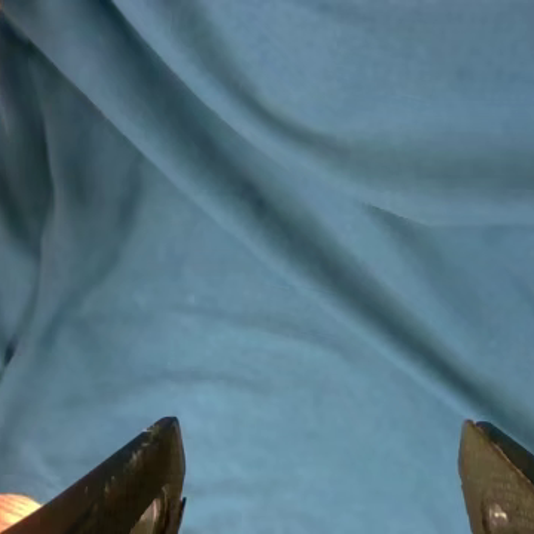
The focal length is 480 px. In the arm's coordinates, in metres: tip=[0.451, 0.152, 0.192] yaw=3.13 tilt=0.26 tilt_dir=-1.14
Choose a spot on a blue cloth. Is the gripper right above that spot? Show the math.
Blue cloth: pixel (355, 223)
Going straight down, the gripper lands at: (372, 261)
Error right in the picture ≈ -0.010 m
Error up in the picture ≈ 0.023 m
Picture right, in the arm's axes = (cos(yaw), sin(yaw)) = (cos(3.13), sin(3.13)) = (-1.000, 0.012)
Picture up, in the arm's axes = (-sin(yaw), cos(yaw)) = (-0.012, -1.000)
Move = error right * picture right + error up * picture up = -0.010 * (-1.000, 0.012) + 0.023 * (-0.012, -1.000) = (0.010, -0.023) m
Goal = tip + move = (0.451, 0.152) + (0.010, -0.023) = (0.461, 0.129) m
Length of the move = sqrt(0.010^2 + (-0.023)^2) = 0.025 m
Lined up (within 0.02 m)? 0.025 >= 0.02, so no
